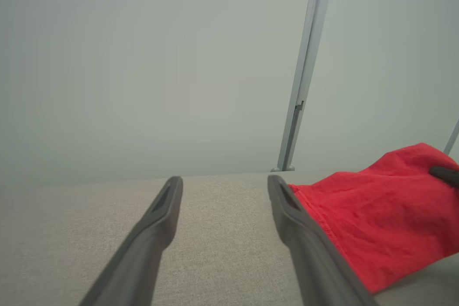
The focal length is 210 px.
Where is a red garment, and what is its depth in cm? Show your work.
Position in the image: (399, 221)
Edge pixels: (379, 159), (426, 265)
Span in the image = sqrt((426 - 379)^2 + (265 - 159)^2) = 116 px
Physical span: about 14.7 cm
Distance = focal length * physical span / span in the image = 210 * 14.7 / 116 = 26.6 cm
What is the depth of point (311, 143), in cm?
87.6
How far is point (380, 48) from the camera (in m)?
0.79
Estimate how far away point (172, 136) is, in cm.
68.3
